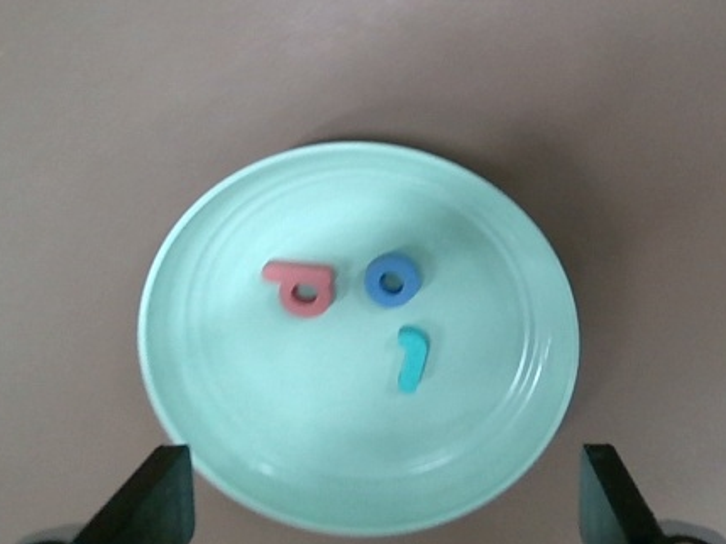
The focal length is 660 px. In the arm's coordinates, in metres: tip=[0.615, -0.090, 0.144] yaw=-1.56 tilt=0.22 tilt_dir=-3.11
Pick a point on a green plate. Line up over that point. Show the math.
Green plate: at (286, 405)
Where the gripper would land: (405, 250)
Gap right in the picture ≈ -0.061 m
Gap up in the picture ≈ -0.079 m
Picture right, in the arm's axes = (cos(yaw), sin(yaw)) = (cos(-1.56), sin(-1.56)) = (0.011, -1.000)
Picture up, in the arm's axes = (-sin(yaw), cos(yaw)) = (1.000, 0.011)
Move = gap right × picture right + gap up × picture up = -0.061 × (0.011, -1.000) + (-0.079) × (1.000, 0.011) = (-0.080, 0.060) m
New position = tip + move = (0.615, -0.090) + (-0.080, 0.060) = (0.535, -0.030) m
Distance to move = √((-0.080)² + 0.060²) = 0.100 m
Already lined up (within 0.02 m)? 0.100 ≥ 0.02, so no
